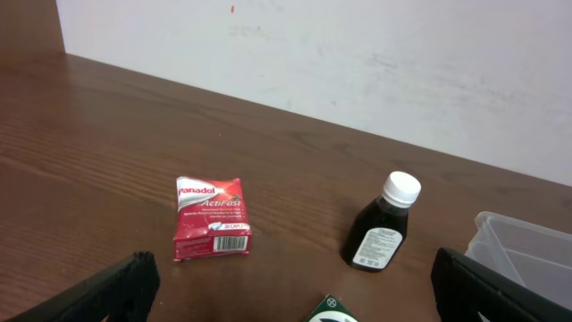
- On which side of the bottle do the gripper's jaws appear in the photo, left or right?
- left
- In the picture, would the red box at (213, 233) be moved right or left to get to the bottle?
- right
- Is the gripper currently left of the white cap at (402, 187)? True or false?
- true
